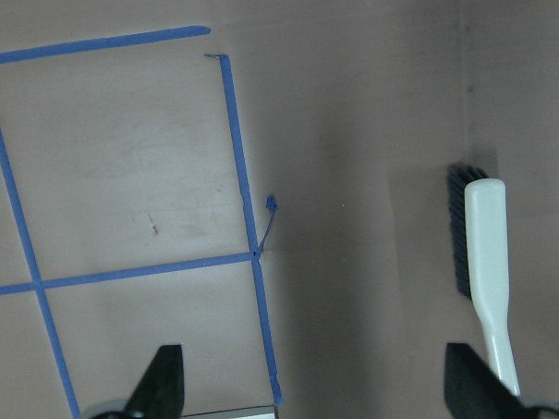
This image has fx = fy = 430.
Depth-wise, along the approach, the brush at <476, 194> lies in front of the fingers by 0.26m.
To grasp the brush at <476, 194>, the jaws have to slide right.
